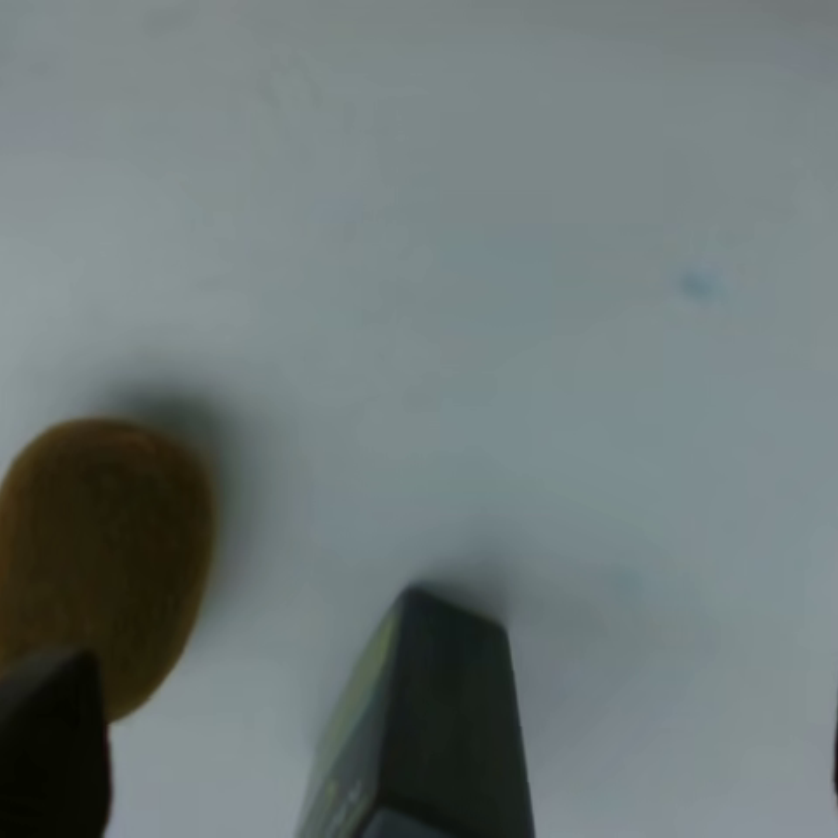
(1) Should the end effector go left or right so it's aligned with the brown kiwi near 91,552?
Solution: left
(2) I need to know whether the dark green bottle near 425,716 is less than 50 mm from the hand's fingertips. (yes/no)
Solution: no
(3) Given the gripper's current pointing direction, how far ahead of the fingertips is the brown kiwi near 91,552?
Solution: approximately 112 mm
